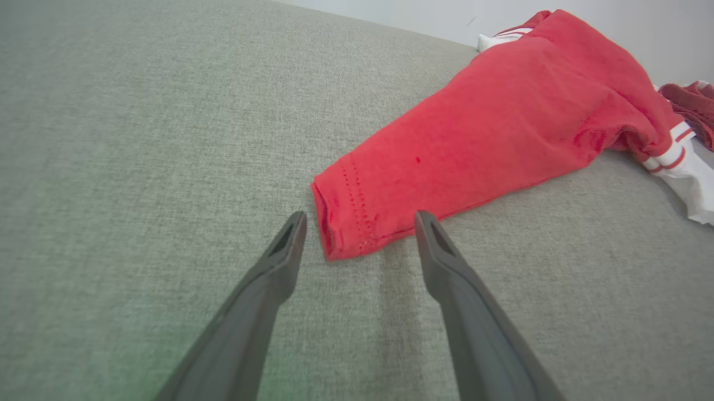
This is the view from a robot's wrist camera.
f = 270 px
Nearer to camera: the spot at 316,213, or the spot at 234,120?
the spot at 316,213
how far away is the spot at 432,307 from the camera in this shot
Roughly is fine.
4 in
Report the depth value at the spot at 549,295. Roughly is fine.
5 in
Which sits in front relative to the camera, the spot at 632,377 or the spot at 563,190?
the spot at 632,377
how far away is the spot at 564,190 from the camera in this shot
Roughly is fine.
6 in
